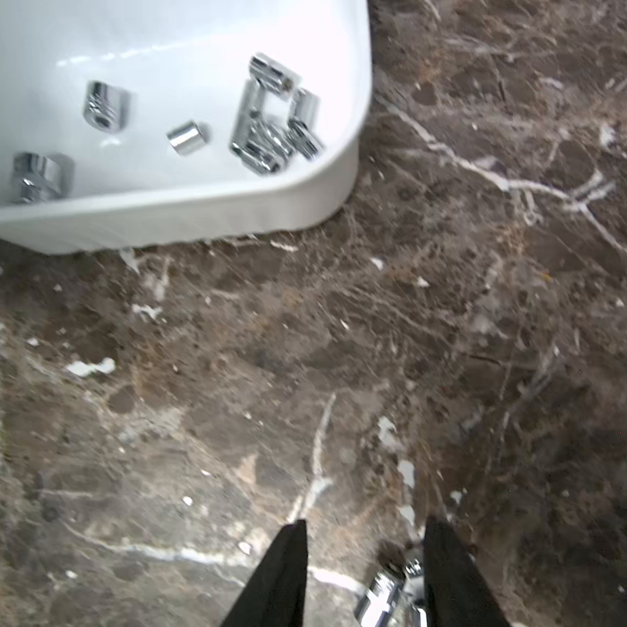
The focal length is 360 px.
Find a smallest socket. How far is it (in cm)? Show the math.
Position in the image: (277, 79)
Edges: (249, 62), (292, 87)
Size in pixels = √((292 − 249)² + (87 − 62)²) = 50 px
Real size ≈ 3.1 cm
Depth = focal length × real size ÷ size in pixels = 360 × 3.1 ÷ 50 = 22.3 cm
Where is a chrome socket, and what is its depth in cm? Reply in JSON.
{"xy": [105, 99], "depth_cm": 23.9}
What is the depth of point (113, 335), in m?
0.220
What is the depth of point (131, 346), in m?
0.218
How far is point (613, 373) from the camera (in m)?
0.199
